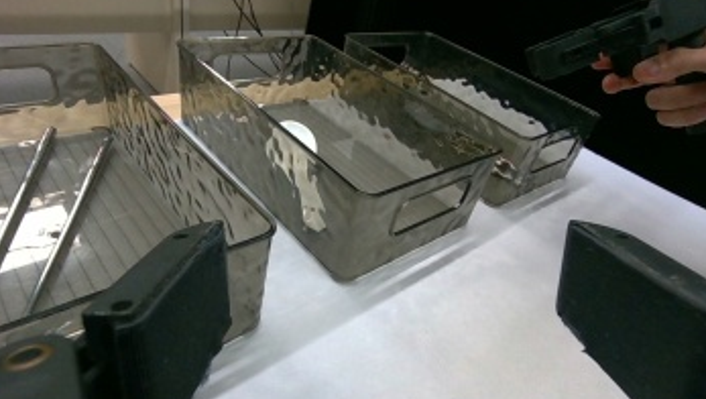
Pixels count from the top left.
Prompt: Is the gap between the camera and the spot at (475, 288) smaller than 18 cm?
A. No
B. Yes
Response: A. No

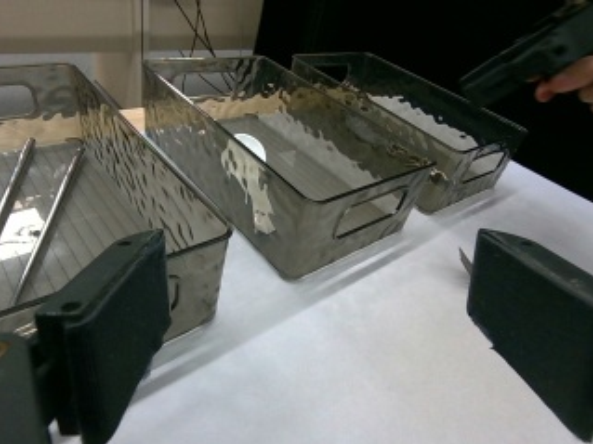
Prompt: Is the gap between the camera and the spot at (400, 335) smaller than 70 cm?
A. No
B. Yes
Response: B. Yes

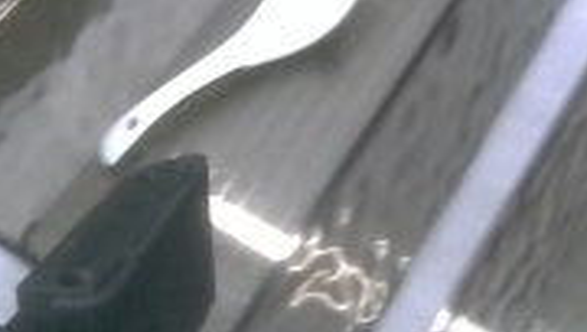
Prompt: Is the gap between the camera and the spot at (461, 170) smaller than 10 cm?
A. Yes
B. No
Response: B. No

